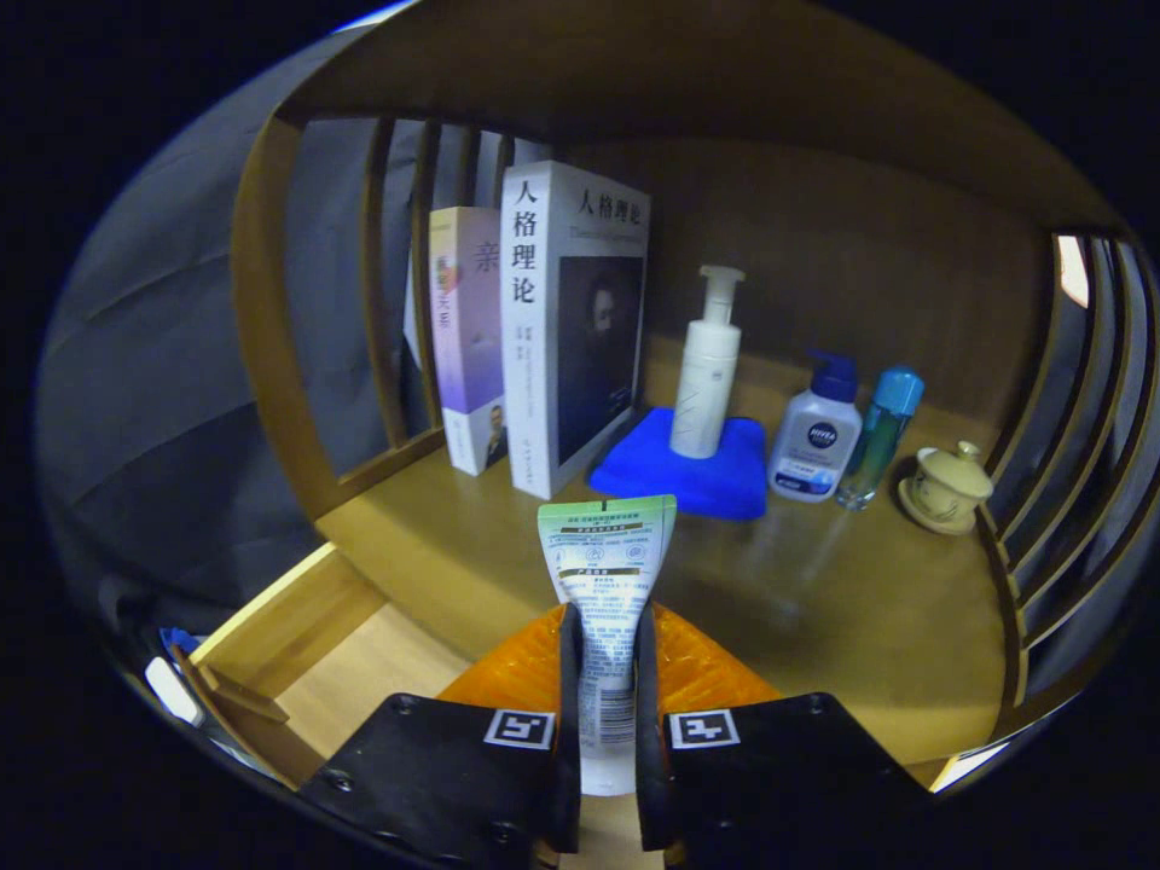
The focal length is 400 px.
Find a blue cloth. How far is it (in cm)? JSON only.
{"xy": [715, 485], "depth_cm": 28.7}
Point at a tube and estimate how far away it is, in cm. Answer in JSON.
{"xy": [602, 535], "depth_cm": 14.1}
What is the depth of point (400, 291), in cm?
65.1
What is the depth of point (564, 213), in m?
0.193
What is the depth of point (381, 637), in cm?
26.0
